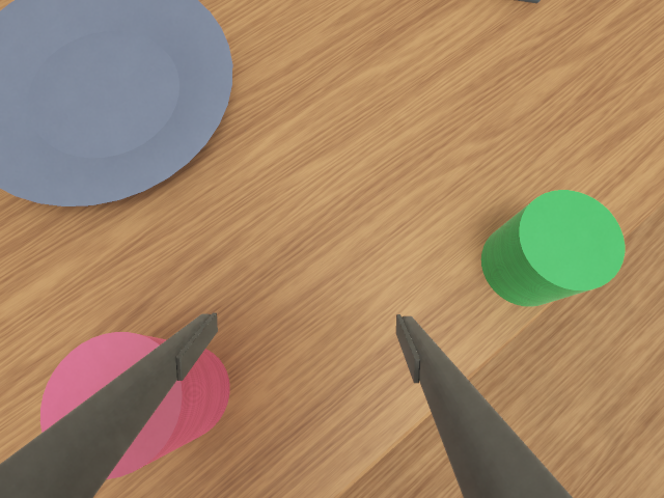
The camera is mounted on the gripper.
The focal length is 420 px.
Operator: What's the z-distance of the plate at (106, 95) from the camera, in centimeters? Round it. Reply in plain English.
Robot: From the viewpoint of this photo, the plate at (106, 95) is 26 cm away.
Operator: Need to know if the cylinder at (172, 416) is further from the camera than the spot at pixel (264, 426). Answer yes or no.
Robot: no
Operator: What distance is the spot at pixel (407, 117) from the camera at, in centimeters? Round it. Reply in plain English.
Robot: The camera sees the spot at pixel (407, 117) at a depth of 27 cm.
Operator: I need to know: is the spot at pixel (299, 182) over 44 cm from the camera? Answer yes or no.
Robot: no
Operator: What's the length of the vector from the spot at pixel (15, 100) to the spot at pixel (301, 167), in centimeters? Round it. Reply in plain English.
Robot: Going straight from the spot at pixel (15, 100) to the spot at pixel (301, 167) covers 18 cm.
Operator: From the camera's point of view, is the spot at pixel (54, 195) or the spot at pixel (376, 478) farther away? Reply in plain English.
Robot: Measured from the camera, the farther of the spot at pixel (376, 478) and the spot at pixel (54, 195) is the spot at pixel (376, 478).
